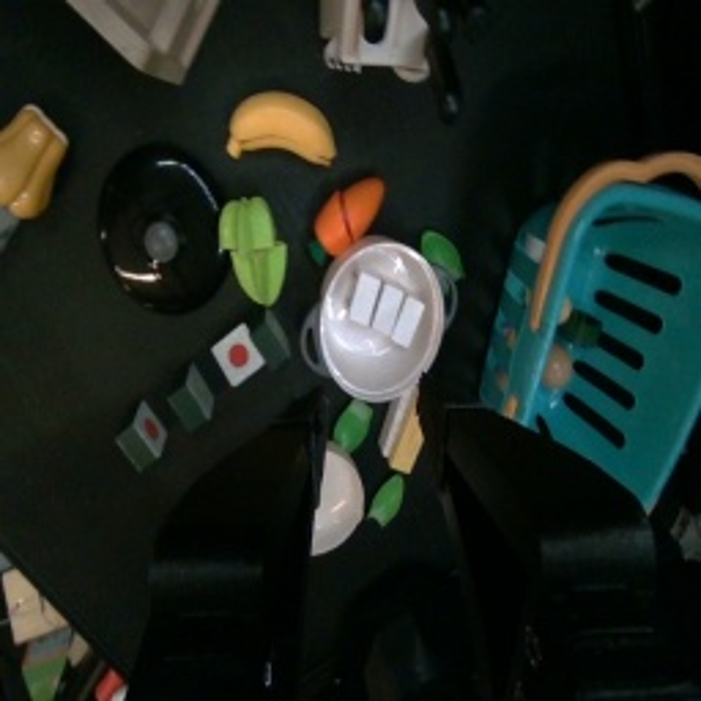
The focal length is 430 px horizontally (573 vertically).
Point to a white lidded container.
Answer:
(381, 310)

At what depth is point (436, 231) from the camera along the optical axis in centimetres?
41.3
